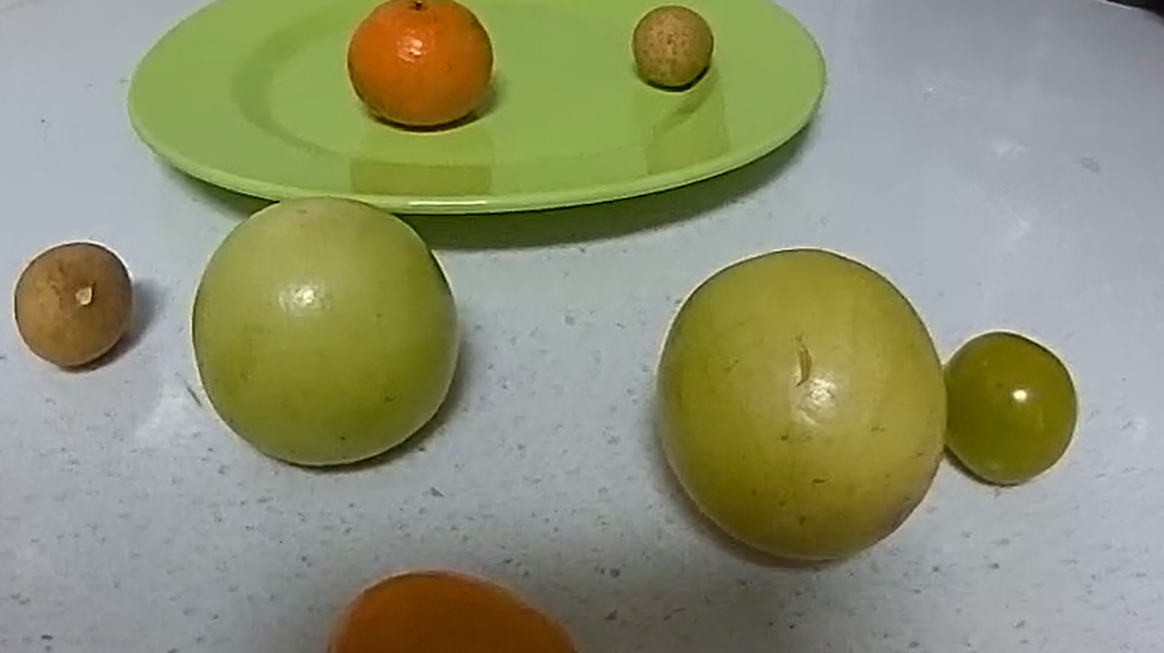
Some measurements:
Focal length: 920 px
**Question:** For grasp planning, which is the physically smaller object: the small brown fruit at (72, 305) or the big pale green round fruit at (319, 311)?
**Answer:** the small brown fruit

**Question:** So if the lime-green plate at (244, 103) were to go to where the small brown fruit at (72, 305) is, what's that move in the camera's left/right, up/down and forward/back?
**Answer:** left: 1.5 centimetres; down: 7.6 centimetres; back: 8.2 centimetres

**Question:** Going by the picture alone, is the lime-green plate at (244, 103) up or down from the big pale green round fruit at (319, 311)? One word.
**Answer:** up

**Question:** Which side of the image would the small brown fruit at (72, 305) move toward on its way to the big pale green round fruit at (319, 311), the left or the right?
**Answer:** right

